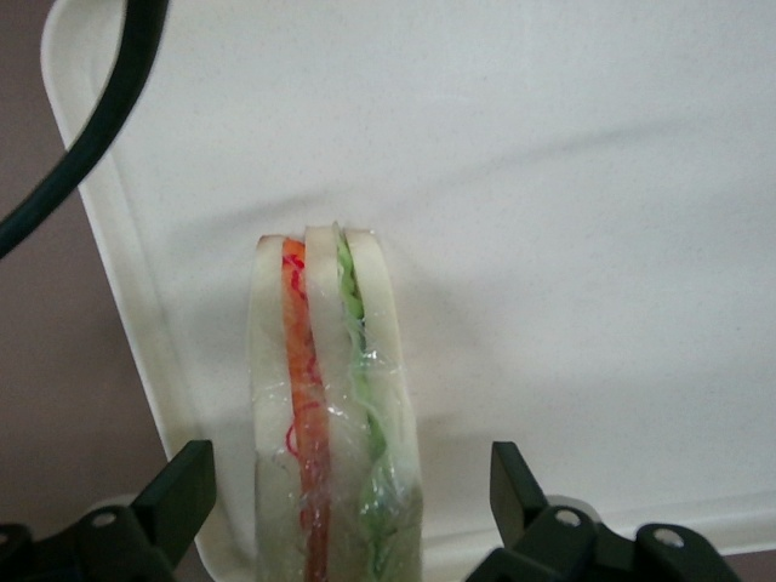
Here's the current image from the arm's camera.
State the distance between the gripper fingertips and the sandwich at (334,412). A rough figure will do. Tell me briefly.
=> Distance from the claw tips to the sandwich at (334,412) is estimated at 0.03 m.
